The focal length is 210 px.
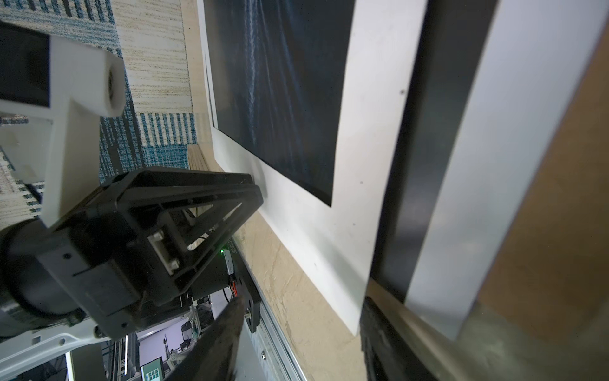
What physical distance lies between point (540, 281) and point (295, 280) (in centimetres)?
14.0

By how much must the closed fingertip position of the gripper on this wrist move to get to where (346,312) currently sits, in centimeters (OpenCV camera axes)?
(2.5, 1.1, 1.9)

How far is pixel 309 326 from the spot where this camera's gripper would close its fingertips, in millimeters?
81

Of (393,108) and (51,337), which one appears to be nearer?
(393,108)

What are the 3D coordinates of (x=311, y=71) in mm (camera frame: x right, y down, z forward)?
(5, -50, 98)

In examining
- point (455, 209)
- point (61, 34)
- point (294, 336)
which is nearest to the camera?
point (455, 209)

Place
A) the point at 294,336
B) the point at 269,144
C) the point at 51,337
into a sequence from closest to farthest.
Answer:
the point at 269,144, the point at 294,336, the point at 51,337

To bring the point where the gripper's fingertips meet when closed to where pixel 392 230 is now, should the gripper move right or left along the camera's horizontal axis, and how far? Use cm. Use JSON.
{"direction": "right", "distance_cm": 3.4}

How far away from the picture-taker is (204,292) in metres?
0.305

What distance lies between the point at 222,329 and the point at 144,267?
0.077 m

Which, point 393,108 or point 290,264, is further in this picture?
point 290,264

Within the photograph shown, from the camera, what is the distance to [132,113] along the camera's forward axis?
45.2 cm

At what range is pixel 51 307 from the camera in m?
0.116

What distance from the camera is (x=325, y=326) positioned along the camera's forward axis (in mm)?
140

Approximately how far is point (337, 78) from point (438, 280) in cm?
7.6

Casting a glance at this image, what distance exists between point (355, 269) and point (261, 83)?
0.397 feet

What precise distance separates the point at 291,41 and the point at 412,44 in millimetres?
66

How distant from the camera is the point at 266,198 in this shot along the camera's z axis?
0.173 meters

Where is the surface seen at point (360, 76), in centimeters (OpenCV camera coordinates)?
(2.1, -3.7, 7.7)

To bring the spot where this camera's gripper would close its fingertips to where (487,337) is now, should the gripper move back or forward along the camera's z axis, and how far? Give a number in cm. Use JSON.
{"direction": "back", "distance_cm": 3.3}

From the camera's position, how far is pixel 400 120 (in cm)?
6.8

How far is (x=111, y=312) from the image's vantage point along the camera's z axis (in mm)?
109

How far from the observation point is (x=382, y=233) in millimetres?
83

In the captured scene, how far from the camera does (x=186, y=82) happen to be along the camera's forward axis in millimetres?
479

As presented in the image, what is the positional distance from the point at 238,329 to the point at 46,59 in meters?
0.142

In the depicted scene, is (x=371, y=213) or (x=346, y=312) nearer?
(x=371, y=213)

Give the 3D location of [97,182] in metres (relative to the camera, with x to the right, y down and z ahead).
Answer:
(-0.133, -0.004, 0.139)
